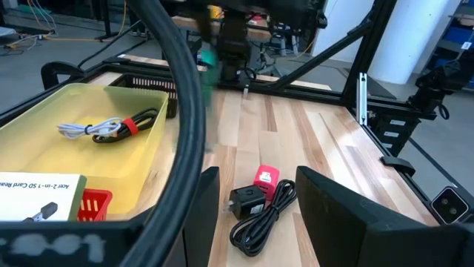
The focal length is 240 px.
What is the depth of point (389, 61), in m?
3.874
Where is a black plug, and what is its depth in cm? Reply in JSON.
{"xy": [247, 196], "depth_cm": 31.3}
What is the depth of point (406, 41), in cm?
366.7
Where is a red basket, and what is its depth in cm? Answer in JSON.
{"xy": [96, 197], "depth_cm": 24.9}
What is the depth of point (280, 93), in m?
0.728
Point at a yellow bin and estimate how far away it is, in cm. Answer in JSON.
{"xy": [37, 151], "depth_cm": 36.5}
